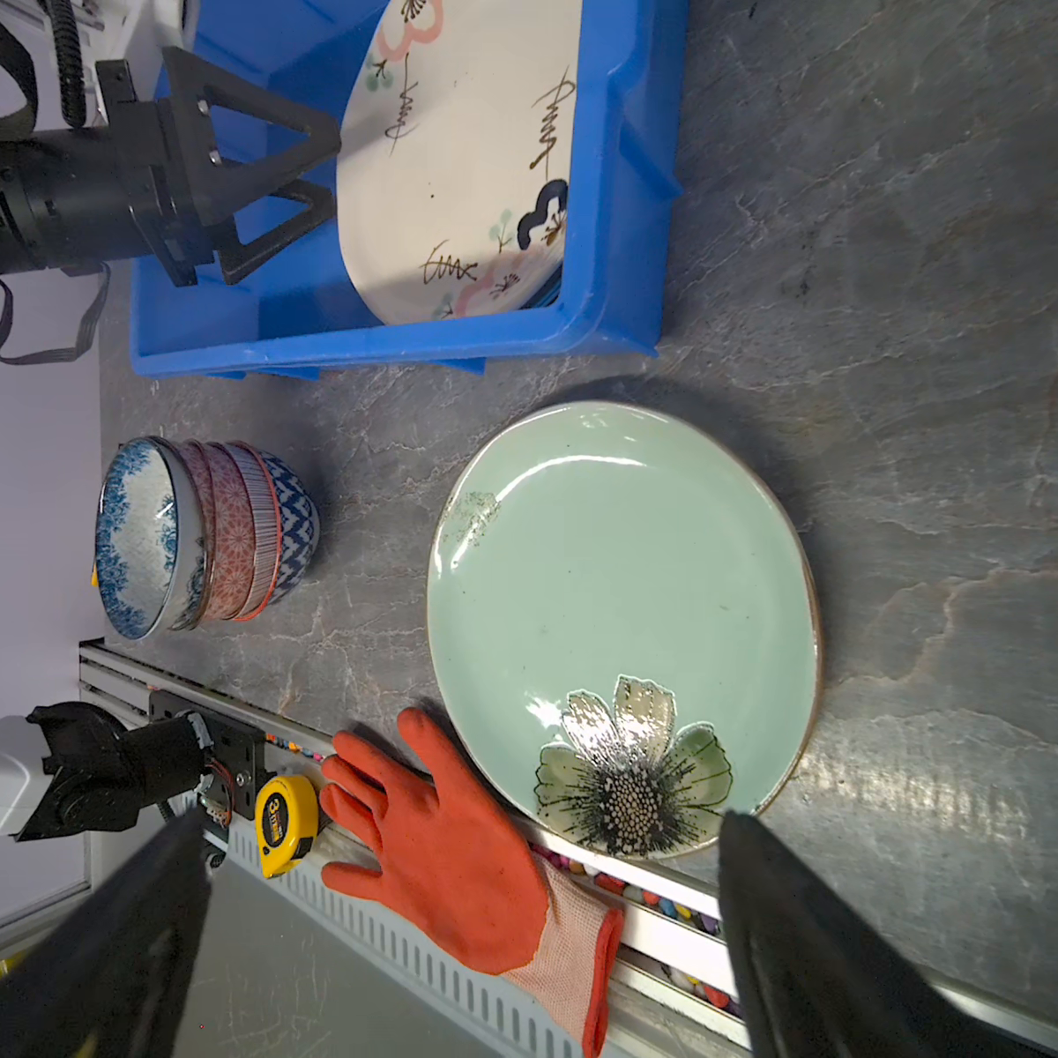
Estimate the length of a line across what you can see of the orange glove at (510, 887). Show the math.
Physical span ≈ 21.4 cm
Edges: (322, 764), (614, 955)
Span in pixels = √((614 − 322)² + (955 − 764)²) = 349 px
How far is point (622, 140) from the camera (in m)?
0.208
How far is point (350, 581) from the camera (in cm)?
42.2
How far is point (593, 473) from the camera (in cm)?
28.6
